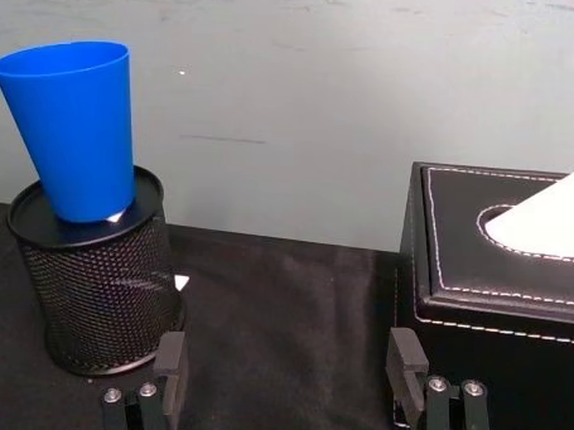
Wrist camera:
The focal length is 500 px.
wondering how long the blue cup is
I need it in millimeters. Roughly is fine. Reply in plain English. The actual length of the blue cup is close to 94 millimetres.
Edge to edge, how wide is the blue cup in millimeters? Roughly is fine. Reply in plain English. A grasp on the blue cup requires a jaw opening of about 51 millimetres.
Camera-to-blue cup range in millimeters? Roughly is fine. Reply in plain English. The camera sees the blue cup at a depth of 224 millimetres.
